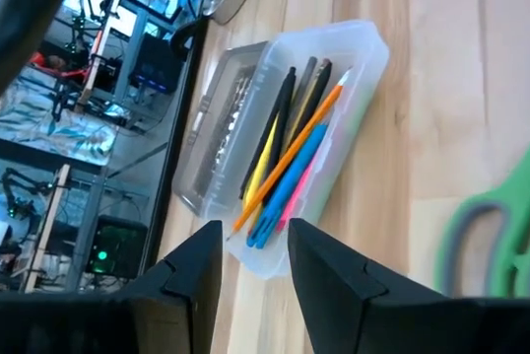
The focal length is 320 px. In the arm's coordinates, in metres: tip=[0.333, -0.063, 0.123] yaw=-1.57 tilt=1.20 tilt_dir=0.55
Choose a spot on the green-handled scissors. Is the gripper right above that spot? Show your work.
Green-handled scissors: pixel (513, 197)
Spot straight below the gripper: (442, 292)
Offset right in the picture ≈ 0.051 m
Offset up in the picture ≈ 0.035 m
Picture right, in the arm's axes = (cos(yaw), sin(yaw)) = (cos(-1.57), sin(-1.57)) = (0.001, -1.000)
Picture up, in the arm's axes = (-sin(yaw), cos(yaw)) = (1.000, 0.001)
Move = offset right × picture right + offset up × picture up = 0.051 × (0.001, -1.000) + 0.035 × (1.000, 0.001) = (0.035, -0.051) m
New position = tip + move = (0.333, -0.063) + (0.035, -0.051) = (0.368, -0.114) m
Length of the move = √(0.035² + (-0.051)²) = 0.062 m
Lined up (within 0.02 m)? 0.062 ≥ 0.02, so no
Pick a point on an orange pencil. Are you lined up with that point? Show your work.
Orange pencil: pixel (322, 110)
Spot straight below the gripper: (442, 292)
Offset right in the picture ≈ -0.036 m
Offset up in the picture ≈ 0.158 m
Picture right, in the arm's axes = (cos(yaw), sin(yaw)) = (cos(-1.57), sin(-1.57)) = (0.001, -1.000)
Picture up, in the arm's axes = (-sin(yaw), cos(yaw)) = (1.000, 0.001)
Move = offset right × picture right + offset up × picture up = -0.036 × (0.001, -1.000) + 0.158 × (1.000, 0.001) = (0.158, 0.036) m
New position = tip + move = (0.333, -0.063) + (0.158, 0.036) = (0.491, -0.027) m
Length of the move = √(0.158² + 0.036²) = 0.162 m
Lined up (within 0.02 m)? 0.162 ≥ 0.02, so no
